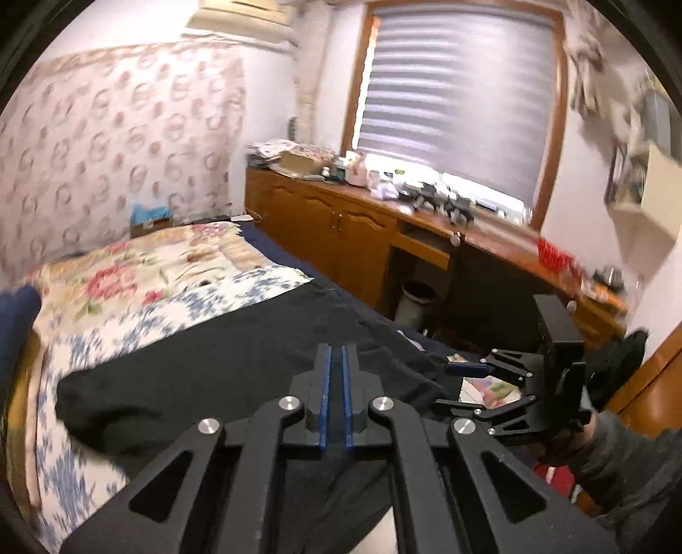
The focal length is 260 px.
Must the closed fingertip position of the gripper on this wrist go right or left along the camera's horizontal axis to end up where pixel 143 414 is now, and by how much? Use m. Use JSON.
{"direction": "left", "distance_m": 0.205}

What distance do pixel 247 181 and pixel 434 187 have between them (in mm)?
1593

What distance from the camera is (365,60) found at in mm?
1448

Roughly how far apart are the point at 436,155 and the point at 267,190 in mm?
1290

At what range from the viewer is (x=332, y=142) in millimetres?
1889

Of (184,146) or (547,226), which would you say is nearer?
(547,226)

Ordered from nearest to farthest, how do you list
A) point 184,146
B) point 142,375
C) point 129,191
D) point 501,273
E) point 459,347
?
point 142,375 → point 501,273 → point 459,347 → point 129,191 → point 184,146

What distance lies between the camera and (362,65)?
1476 mm

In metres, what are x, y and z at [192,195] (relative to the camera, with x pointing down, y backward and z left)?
(-0.697, -1.772, 1.167)

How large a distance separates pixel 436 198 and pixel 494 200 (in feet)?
1.237

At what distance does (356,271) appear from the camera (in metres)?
1.575

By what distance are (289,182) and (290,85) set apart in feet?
3.656

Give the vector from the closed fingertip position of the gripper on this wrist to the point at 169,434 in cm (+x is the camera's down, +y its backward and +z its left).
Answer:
(11.4, -5.3, 16.6)

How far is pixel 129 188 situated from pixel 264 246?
4.156 feet

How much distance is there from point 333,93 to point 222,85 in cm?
90.6

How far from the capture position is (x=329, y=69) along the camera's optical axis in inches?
64.06

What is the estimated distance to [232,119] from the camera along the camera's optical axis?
1.697 m

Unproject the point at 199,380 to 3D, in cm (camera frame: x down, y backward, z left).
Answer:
(11.5, -26.1, 16.5)

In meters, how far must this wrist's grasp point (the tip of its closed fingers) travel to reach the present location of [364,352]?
0.225

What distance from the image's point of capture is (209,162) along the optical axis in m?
1.743

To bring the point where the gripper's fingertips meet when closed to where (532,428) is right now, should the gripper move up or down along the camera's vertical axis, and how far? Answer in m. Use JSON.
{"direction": "down", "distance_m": 0.098}

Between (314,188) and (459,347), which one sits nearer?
(459,347)

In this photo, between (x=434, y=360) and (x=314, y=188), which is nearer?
(x=434, y=360)

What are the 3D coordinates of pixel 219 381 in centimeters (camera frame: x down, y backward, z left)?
(11.5, -26.9, 14.0)

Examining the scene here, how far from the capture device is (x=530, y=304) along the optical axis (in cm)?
64.2

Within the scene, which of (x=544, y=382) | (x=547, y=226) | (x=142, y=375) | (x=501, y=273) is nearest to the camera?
(x=544, y=382)

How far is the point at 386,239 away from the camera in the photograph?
136.9 centimetres
